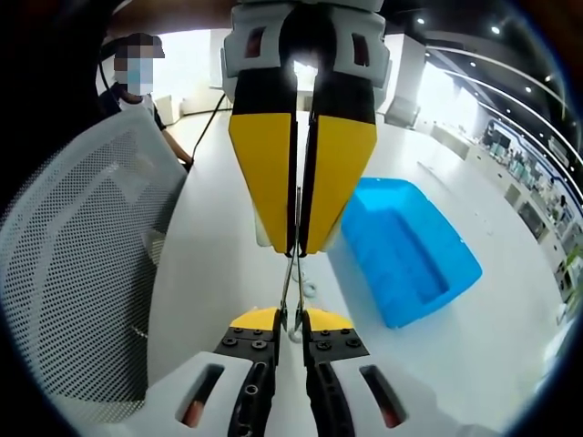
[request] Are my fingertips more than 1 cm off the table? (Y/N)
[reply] Y
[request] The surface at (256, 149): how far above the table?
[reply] Roughly 13.3 cm
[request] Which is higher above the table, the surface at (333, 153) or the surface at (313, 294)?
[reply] The surface at (333, 153)
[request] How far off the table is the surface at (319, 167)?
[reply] Roughly 12.9 cm
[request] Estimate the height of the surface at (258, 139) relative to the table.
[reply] Roughly 13.5 cm
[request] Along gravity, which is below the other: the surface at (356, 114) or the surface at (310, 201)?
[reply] The surface at (310, 201)
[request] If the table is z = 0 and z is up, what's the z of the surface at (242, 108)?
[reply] Roughly 14.5 cm
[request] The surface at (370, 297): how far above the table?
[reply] Roughly 0.0 cm
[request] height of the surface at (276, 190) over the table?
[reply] Roughly 12.2 cm
